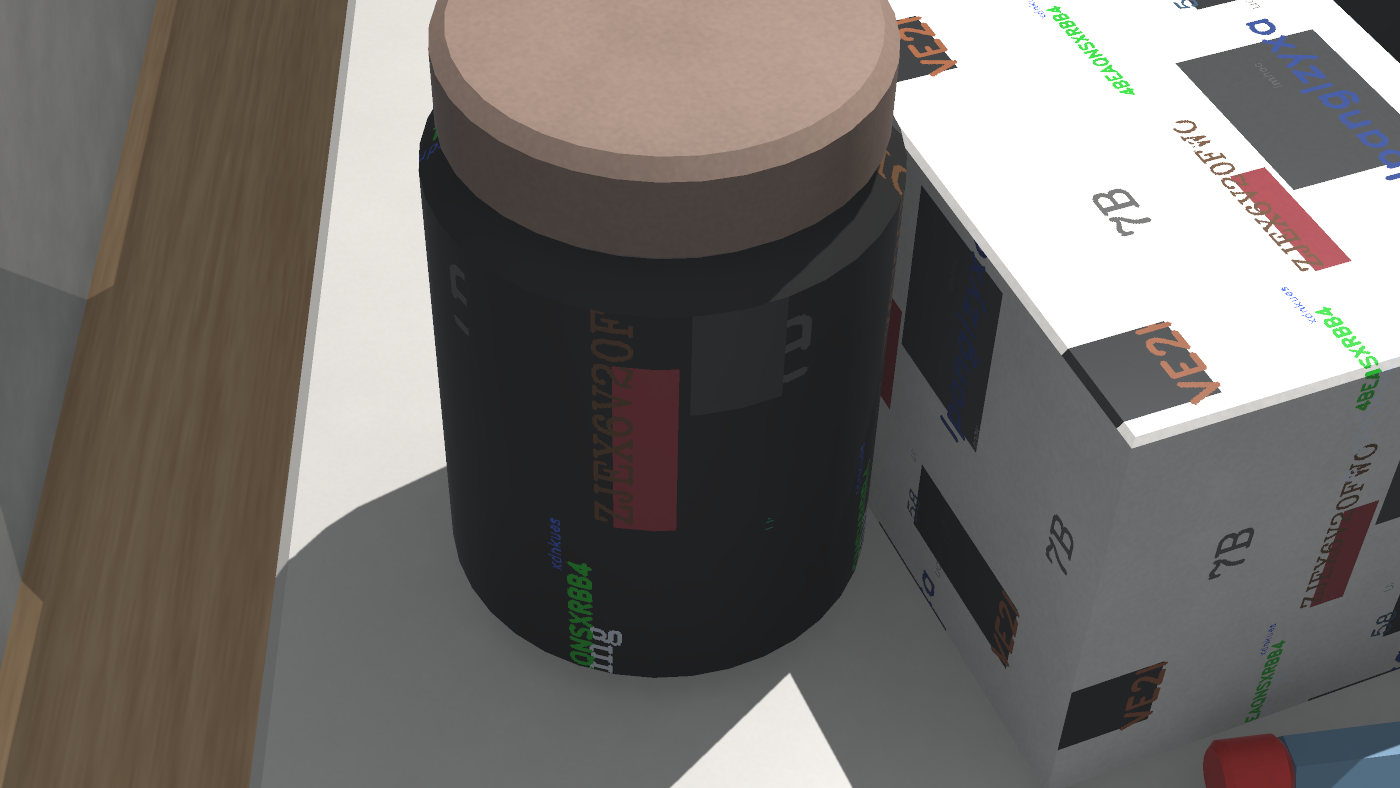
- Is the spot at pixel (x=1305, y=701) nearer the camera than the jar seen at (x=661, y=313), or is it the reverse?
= jar seen at (x=661, y=313)
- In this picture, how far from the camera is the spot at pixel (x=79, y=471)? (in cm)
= 134.0
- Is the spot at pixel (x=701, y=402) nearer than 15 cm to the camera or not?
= no
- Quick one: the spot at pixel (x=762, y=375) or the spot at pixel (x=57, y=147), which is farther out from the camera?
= spot at pixel (x=57, y=147)
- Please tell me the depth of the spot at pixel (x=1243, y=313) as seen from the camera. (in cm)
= 25.0
